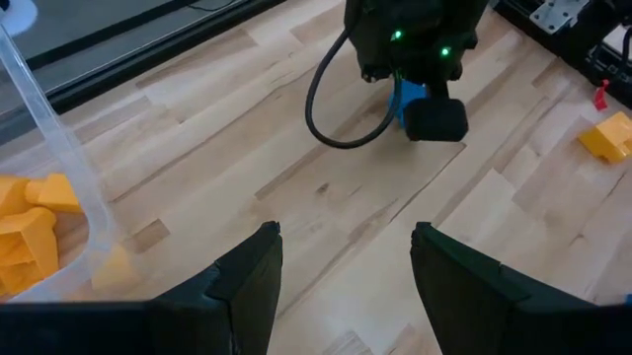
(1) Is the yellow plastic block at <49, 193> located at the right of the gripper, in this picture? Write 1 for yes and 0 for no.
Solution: 0
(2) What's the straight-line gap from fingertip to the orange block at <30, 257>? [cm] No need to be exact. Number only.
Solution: 32
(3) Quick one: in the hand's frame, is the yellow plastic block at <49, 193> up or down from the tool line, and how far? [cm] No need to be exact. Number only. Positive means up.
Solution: -6
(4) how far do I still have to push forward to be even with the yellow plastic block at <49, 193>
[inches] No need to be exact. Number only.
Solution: 8
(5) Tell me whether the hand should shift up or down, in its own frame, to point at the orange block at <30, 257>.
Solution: down
